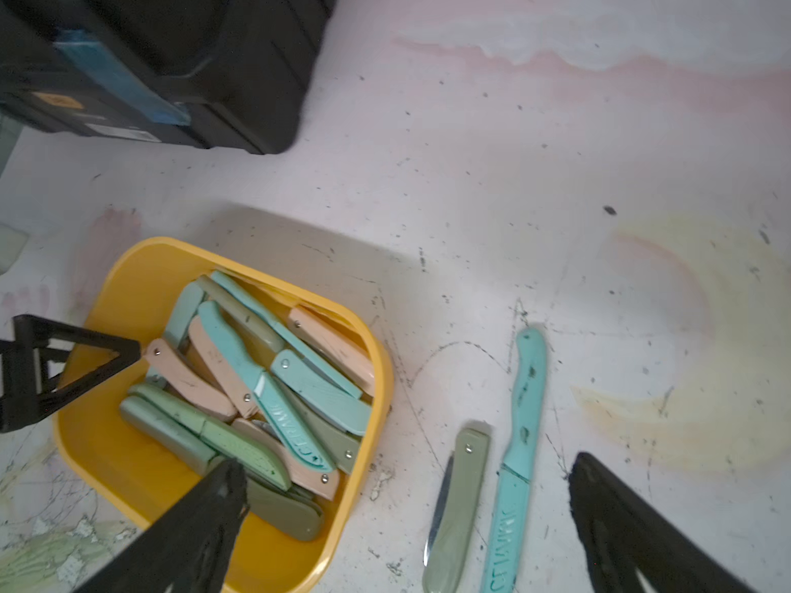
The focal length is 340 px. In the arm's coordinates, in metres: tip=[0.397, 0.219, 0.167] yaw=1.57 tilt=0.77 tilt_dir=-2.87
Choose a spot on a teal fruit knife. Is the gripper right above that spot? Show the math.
Teal fruit knife: at (524, 431)
Going straight down, the gripper lands at: (458, 422)
Gap right in the image ~ 0.043 m
Gap up in the image ~ -0.002 m
Image right, in the arm's axes = (cos(yaw), sin(yaw)) = (cos(1.57), sin(1.57)) = (0.001, 1.000)
Image up, in the arm's axes = (-sin(yaw), cos(yaw)) = (-1.000, 0.001)
Move = gap right * image right + gap up * image up = 0.043 * (0.001, 1.000) + (-0.002) * (-1.000, 0.001) = (0.002, 0.043) m
New position = tip + move = (0.397, 0.219) + (0.002, 0.043) = (0.399, 0.262) m
Length of the move = sqrt(0.002**2 + 0.043**2) = 0.043 m
Lined up (within 0.02 m)? 0.043 >= 0.02, so no
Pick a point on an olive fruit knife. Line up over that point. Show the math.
Olive fruit knife: at (463, 484)
Going straight down, the gripper lands at: (458, 422)
Gap right in the image ~ 0.003 m
Gap up in the image ~ -0.034 m
Image right, in the arm's axes = (cos(yaw), sin(yaw)) = (cos(1.57), sin(1.57)) = (0.001, 1.000)
Image up, in the arm's axes = (-sin(yaw), cos(yaw)) = (-1.000, 0.001)
Move = gap right * image right + gap up * image up = 0.003 * (0.001, 1.000) + (-0.034) * (-1.000, 0.001) = (0.034, 0.003) m
New position = tip + move = (0.397, 0.219) + (0.034, 0.003) = (0.431, 0.222) m
Length of the move = sqrt(0.034**2 + 0.003**2) = 0.034 m
Already lined up (within 0.02 m)? 0.034 >= 0.02, so no
